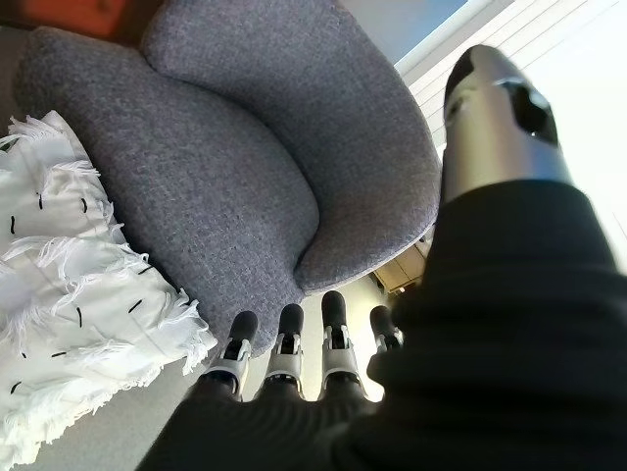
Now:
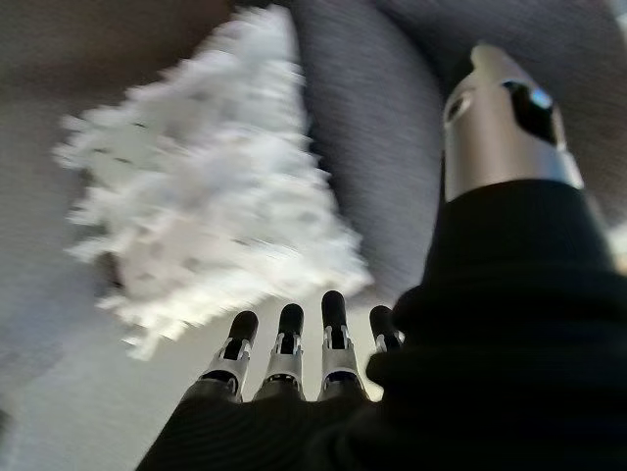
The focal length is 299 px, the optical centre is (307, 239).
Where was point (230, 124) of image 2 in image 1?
[13, 239]
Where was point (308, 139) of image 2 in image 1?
[120, 226]
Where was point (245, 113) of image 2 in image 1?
[30, 224]
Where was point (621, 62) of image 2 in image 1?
[396, 98]
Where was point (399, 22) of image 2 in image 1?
[211, 89]
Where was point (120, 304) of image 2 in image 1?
out of view
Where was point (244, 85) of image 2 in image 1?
[25, 196]
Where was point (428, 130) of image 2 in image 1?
[256, 182]
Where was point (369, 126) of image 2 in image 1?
[182, 201]
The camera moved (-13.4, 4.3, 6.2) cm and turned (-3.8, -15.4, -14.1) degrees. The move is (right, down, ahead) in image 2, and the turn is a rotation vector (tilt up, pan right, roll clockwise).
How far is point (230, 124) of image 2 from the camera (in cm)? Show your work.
In image 1: (13, 239)
Lens distortion: small
With the camera's turn undone = (13, 239) rotated by (3.8, 15.4, 14.1) degrees = (147, 171)
Disparity in x = 147 - 230 = -83 px
Pixels from centre = 147 - 307 = -160 px
Depth = (focal length * move right - pixels from centre * move ahead) / disparity = (299 * (-13.4) - (-160) * 6.2) / (-83) = (-4006.6 - (-992)) / (-83) = -3014.6 / (-83) = 36.3 cm
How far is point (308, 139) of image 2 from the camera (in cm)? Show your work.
In image 1: (120, 226)
Lens distortion: small
With the camera's turn undone = (120, 226) rotated by (3.8, 15.4, 14.1) degrees = (226, 177)
Disparity in x = 226 - 308 = -82 px
Pixels from centre = 226 - 307 = -81 px
Depth = (focal length * move right - pixels from centre * move ahead) / disparity = (299 * (-13.4) - (-81) * 6.2) / (-82) = (-4006.6 - (-502.2)) / (-82) = -3504.4 / (-82) = 42.7 cm
